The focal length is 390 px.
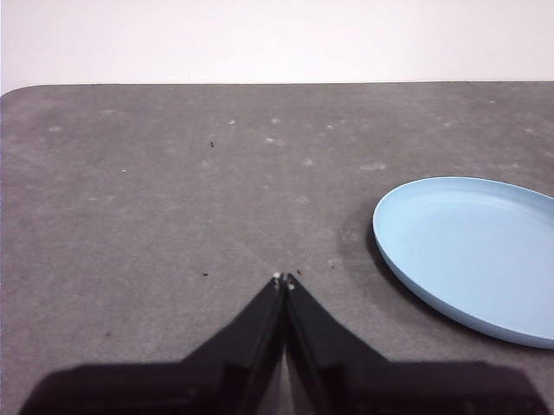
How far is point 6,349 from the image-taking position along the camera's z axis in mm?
246

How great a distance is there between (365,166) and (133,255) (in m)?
0.287

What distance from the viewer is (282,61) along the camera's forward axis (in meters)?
0.749

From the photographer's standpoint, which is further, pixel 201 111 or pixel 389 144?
pixel 201 111

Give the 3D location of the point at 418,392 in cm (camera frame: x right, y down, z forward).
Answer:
(1.8, 2.4, 5.2)

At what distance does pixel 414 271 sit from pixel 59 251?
28.9 centimetres

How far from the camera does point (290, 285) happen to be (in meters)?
0.119

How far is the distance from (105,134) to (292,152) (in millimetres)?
254

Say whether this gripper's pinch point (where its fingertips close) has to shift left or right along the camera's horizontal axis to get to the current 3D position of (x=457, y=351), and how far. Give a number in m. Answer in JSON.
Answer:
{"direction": "right", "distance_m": 0.113}

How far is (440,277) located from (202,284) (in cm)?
18.5

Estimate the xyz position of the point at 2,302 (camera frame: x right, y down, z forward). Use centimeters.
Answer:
(-19.9, 6.6, 27.8)

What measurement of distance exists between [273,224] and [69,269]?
172 mm

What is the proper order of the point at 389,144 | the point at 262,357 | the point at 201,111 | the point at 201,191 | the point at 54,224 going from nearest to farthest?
the point at 262,357 → the point at 54,224 → the point at 201,191 → the point at 389,144 → the point at 201,111

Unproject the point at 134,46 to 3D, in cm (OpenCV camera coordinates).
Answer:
(-26.4, -28.8, 70.1)

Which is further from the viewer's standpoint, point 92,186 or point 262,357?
point 92,186

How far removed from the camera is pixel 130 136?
53.0cm

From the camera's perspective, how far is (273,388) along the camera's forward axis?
0.104 metres

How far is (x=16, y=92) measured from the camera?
672mm

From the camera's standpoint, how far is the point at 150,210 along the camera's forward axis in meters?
0.381

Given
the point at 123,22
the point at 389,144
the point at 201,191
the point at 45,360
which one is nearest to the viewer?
the point at 45,360

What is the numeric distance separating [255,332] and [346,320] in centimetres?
19.8

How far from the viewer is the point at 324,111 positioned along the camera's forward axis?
2.094 feet

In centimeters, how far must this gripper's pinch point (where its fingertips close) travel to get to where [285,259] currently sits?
19.6

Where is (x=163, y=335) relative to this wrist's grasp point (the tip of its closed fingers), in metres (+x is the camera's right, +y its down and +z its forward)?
(-0.079, 0.057, 0.126)

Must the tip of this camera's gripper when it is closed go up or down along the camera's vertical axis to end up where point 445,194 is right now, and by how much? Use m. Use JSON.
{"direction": "up", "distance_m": 0.040}

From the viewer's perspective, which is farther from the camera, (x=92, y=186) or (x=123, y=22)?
(x=123, y=22)

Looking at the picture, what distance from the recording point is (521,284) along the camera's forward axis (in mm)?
305
